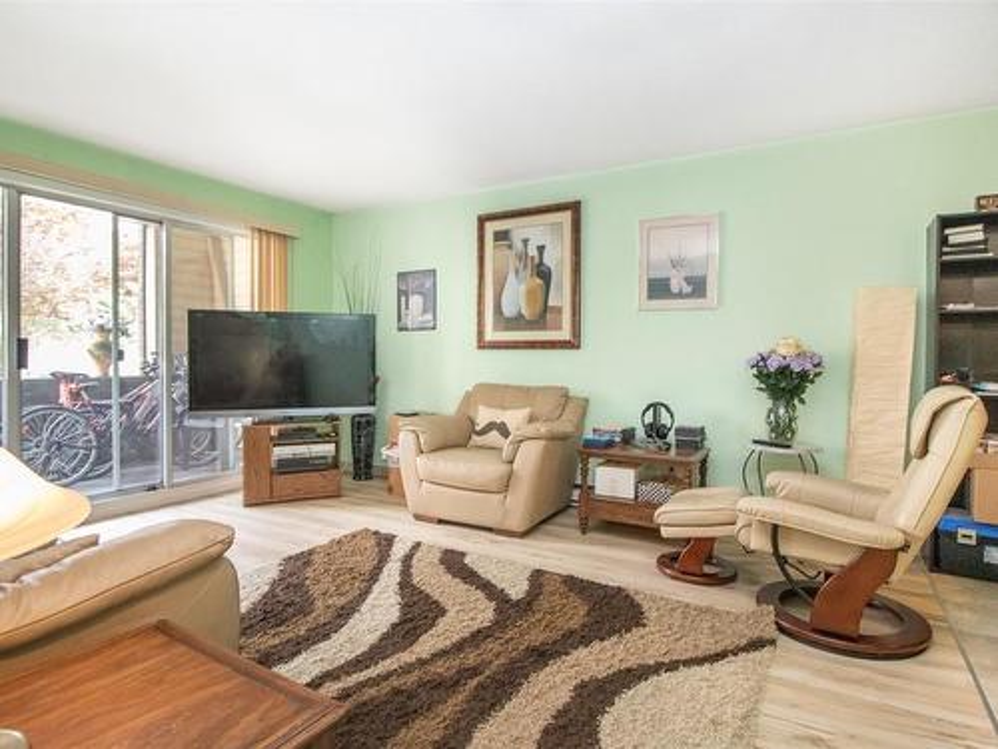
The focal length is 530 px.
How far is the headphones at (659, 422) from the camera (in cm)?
341.0
